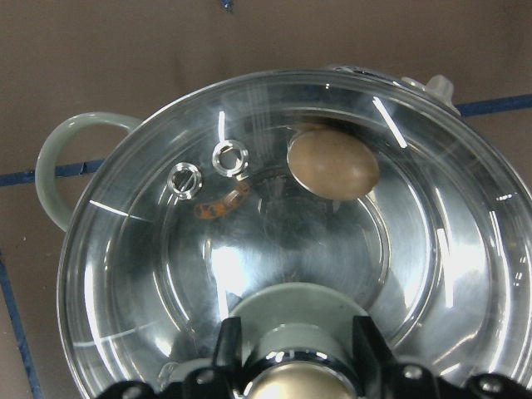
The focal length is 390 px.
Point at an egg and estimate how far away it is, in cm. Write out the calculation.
Location: (329, 161)
Edges: (288, 148), (377, 180)
Size in pixels = √((377 - 288)² + (180 - 148)²) = 95 px
Real size ≈ 5.8 cm
Depth = focal length · real size / size in pixels = 390 · 5.8 / 95 = 23.8 cm
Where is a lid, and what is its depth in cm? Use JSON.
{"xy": [196, 218], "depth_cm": 27.2}
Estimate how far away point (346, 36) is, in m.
0.288
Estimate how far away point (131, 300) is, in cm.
22.3
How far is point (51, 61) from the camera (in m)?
0.311
